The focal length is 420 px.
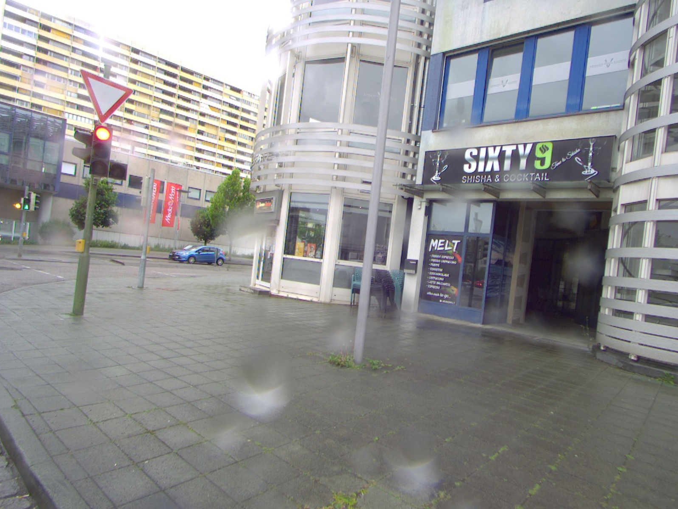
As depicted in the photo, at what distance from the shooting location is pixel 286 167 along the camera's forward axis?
13364 mm

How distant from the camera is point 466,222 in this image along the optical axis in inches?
429

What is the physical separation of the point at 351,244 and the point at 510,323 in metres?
5.04

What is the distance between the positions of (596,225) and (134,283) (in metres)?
15.1

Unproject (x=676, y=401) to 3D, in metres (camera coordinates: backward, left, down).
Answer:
(-5.66, -4.76, 2.00)

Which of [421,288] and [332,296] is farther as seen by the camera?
[332,296]

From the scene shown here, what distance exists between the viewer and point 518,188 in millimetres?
9828

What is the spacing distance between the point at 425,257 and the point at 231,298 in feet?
18.2

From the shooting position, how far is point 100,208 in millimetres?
45937

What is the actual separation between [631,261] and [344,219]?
728 centimetres

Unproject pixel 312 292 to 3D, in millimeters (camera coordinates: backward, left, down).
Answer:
(-12715, 791, 1112)

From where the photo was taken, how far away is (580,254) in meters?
16.3

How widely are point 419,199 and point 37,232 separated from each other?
50451 millimetres

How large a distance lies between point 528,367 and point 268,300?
25.7 ft

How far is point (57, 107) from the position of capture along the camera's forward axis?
699 cm

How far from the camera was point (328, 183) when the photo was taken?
39.7 feet

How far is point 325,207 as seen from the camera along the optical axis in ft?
41.6

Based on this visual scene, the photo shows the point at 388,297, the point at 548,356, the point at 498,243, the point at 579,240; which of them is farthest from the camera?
the point at 579,240

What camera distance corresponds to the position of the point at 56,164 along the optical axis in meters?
42.3

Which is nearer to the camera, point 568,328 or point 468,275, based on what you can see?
point 468,275

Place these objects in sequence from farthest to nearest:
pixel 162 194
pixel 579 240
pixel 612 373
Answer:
pixel 162 194
pixel 579 240
pixel 612 373

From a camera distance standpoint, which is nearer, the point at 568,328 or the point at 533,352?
the point at 533,352

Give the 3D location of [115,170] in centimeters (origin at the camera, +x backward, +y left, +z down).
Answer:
(-720, 375, -135)
